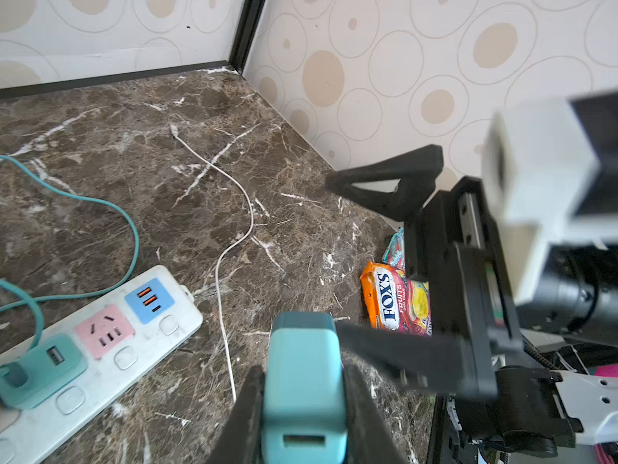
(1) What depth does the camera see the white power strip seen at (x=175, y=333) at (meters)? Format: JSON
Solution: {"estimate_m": 0.258}
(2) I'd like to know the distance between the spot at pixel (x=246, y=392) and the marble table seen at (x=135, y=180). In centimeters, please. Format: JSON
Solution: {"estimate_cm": 36.3}
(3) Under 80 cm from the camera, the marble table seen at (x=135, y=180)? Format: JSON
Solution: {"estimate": true}
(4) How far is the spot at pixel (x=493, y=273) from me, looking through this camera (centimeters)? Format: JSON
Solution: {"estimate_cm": 13.9}
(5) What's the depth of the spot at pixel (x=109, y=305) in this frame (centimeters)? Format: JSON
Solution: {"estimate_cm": 24.1}
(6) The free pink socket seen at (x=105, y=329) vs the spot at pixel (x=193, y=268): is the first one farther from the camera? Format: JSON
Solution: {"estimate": false}
